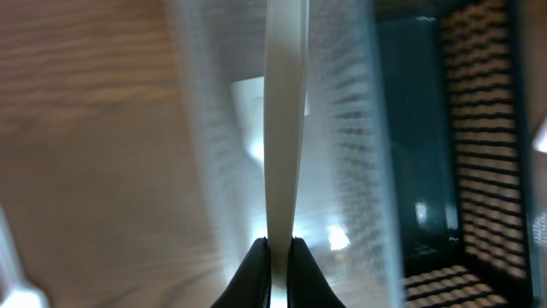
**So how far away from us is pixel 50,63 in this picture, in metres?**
I'd say 0.255 m.

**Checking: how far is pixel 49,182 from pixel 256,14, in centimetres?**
That's roughly 25.8 cm.

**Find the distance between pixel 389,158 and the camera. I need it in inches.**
It's roughly 11.5 in from the lens.

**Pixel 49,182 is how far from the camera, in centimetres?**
Pixel 49,182 sits about 26.5 cm away.

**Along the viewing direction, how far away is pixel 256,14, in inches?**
Around 10.5 in.

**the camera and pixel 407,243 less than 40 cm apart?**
Yes

